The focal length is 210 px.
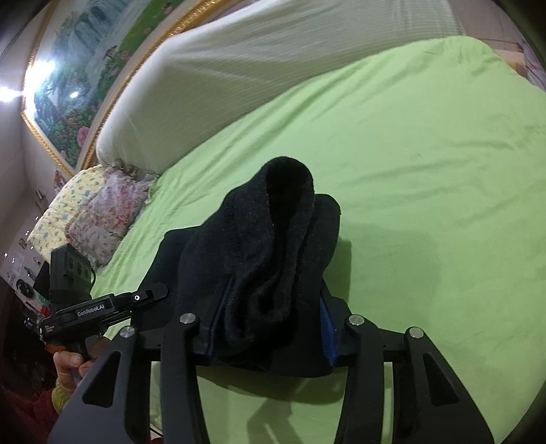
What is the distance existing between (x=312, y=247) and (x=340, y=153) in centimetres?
18.6

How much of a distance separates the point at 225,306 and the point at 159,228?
479mm

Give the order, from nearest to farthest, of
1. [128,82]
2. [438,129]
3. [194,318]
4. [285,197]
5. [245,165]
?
[194,318] < [285,197] < [438,129] < [245,165] < [128,82]

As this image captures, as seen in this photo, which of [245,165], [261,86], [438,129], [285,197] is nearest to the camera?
[285,197]

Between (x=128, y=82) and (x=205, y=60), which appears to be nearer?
(x=205, y=60)

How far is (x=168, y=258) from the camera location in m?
0.205

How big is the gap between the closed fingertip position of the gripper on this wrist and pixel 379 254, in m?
0.088

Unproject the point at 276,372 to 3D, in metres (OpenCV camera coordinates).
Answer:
(0.002, 0.081, 0.093)

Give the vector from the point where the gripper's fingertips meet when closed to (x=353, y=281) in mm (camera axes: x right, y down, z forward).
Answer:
(63, 9, 21)

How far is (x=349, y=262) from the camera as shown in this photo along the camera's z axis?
0.162 m

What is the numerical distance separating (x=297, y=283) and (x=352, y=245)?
87 mm

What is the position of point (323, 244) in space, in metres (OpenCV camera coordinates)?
(0.030, 0.012, 0.119)

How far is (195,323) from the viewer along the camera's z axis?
0.239ft

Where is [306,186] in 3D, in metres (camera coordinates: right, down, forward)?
(0.021, -0.022, 0.122)

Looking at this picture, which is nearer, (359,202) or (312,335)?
(312,335)

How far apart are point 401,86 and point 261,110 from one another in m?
0.360

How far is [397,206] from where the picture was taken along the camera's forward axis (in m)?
0.163

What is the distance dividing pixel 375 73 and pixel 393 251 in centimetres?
39.5

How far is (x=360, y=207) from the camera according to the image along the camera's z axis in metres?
0.188

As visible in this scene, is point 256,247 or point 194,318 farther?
point 256,247

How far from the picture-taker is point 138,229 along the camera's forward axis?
23.00 inches

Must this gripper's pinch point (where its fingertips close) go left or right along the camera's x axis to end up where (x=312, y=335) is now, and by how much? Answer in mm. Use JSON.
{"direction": "right", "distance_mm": 20}

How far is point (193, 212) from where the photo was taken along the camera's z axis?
0.419m

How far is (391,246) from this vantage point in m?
0.147

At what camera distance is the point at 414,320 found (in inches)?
4.08

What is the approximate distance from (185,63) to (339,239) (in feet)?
1.958

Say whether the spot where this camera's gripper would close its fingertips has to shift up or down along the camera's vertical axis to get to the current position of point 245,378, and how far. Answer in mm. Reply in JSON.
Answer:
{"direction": "down", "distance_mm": 99}
